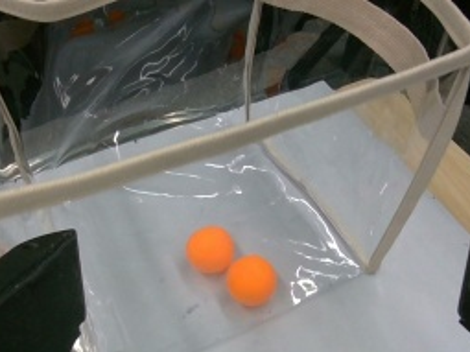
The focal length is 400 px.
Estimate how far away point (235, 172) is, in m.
0.410
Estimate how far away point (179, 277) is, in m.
0.346
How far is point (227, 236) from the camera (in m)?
0.336
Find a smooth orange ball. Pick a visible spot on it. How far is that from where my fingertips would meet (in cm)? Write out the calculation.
Where the fingertips would meet: pixel (268, 243), depth: about 11.2 cm
Smooth orange ball: pixel (209, 246), depth: about 33.2 cm
Forward = object depth - fingertip depth = 33.2 - 11.2 = 22.0 cm
Right of the fingertips: about -3.2 cm
Down from the fingertips: about 1.5 cm
Total distance = sqrt(forward^2 + right^2 + down^2) = sqrt(22.0^2 + (-3.2)^2 + 1.5^2) = 22.3 cm
